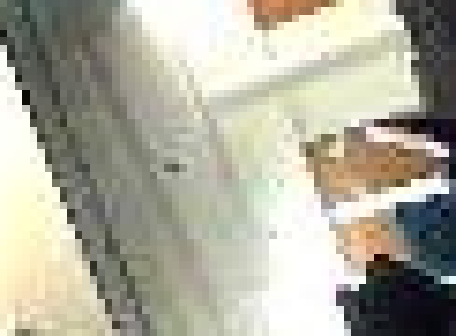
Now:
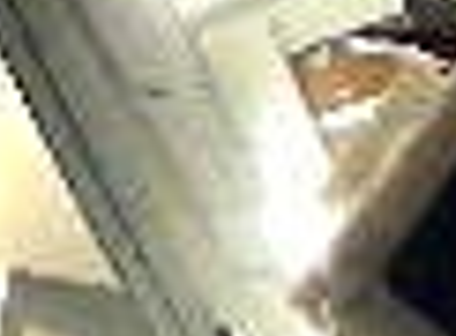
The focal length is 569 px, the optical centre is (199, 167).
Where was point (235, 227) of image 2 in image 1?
[239, 308]
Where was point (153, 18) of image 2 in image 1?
[176, 95]
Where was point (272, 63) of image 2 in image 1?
[288, 149]
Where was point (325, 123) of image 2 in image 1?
[337, 213]
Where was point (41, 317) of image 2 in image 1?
out of view
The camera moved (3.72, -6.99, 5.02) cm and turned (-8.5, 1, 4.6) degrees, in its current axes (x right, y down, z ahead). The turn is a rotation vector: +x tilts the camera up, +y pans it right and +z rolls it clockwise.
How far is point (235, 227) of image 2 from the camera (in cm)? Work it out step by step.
Same point in image 1: (239, 308)
Lens distortion: small
Without the rotation = (239, 308) rotated by (8.5, -1, -4.6) degrees = (236, 218)
Disparity in y = 218 - 227 = -9 px, too small to triangulate
Depth by eye ≈ 560.8 cm
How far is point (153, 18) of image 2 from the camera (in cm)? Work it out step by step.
Same point in image 1: (176, 95)
Lens distortion: small
Without the rotation = (176, 95) rotated by (8.5, -1, -4.6) degrees = (156, 9)
Disparity in y = 9 - 18 = -9 px, too small to triangulate
Depth by eye ≈ 550.9 cm
